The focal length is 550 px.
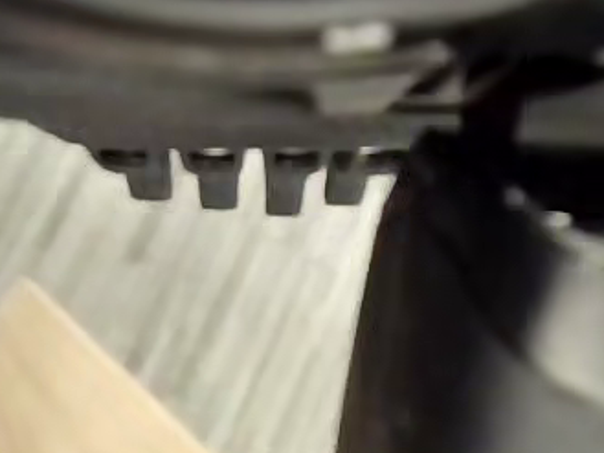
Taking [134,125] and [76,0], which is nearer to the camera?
[76,0]

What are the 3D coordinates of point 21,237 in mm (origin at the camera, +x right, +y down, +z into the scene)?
(-334, 15, 624)

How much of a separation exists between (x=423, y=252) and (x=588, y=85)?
0.072 feet

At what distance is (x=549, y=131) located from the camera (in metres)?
0.05

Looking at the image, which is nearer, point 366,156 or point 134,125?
point 134,125

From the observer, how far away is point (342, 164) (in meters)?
0.11

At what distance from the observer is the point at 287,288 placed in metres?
0.97

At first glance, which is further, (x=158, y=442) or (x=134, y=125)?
(x=158, y=442)

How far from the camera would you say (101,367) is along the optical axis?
0.40 metres

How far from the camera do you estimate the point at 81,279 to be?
0.69 meters

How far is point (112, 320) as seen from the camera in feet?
2.43

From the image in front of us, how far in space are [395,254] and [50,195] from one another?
2.151 ft

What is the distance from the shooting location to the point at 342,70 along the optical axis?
53 mm

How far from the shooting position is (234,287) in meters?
0.88

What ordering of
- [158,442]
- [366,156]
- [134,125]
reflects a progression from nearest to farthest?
[134,125], [366,156], [158,442]

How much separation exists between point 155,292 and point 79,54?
2.502 feet

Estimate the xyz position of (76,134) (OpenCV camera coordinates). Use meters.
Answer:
(-0.031, -0.012, 0.072)

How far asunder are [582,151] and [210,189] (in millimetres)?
85

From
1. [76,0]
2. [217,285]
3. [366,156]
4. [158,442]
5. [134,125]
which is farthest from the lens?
[217,285]

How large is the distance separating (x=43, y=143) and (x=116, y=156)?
1.930 ft

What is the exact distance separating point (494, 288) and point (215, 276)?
820mm

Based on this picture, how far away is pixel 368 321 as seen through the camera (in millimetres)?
70

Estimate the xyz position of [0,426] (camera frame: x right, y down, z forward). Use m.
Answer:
(-0.244, 0.163, 0.429)
